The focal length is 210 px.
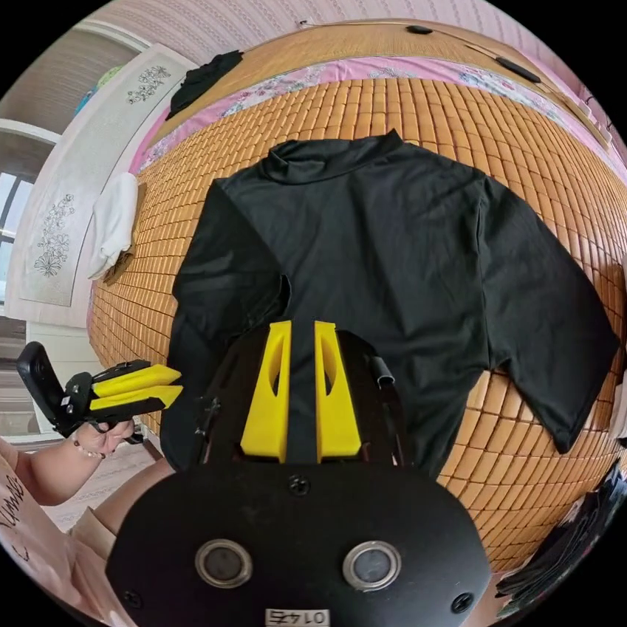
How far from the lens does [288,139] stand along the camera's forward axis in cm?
25.4

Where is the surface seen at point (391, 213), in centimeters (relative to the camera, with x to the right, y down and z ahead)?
(7.8, -10.0, 18.7)

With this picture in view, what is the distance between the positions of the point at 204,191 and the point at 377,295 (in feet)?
1.175

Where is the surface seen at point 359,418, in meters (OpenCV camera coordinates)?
(0.016, 0.036, 0.065)

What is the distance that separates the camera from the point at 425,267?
17.0 centimetres

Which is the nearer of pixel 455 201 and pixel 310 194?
pixel 455 201

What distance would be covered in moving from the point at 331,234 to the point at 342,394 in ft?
0.582

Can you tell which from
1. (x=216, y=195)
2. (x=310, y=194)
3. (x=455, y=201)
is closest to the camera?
(x=455, y=201)

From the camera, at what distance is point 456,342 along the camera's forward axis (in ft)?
0.496

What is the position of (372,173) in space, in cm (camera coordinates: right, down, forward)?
(6.8, -15.7, 19.8)

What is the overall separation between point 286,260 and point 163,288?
10.30 inches

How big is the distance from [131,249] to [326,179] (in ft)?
1.602

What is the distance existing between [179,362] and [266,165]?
313 mm

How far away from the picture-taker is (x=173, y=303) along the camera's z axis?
300 mm

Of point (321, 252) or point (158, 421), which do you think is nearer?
point (321, 252)

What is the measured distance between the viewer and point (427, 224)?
17.3 centimetres

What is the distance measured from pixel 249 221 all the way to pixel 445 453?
0.341 m

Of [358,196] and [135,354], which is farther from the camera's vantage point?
[135,354]

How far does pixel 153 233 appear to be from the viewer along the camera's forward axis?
0.363 m

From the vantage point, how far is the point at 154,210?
37.9 centimetres

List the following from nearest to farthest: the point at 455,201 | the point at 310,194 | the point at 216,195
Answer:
the point at 455,201
the point at 310,194
the point at 216,195

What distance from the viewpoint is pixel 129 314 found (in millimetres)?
364

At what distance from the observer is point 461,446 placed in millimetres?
137
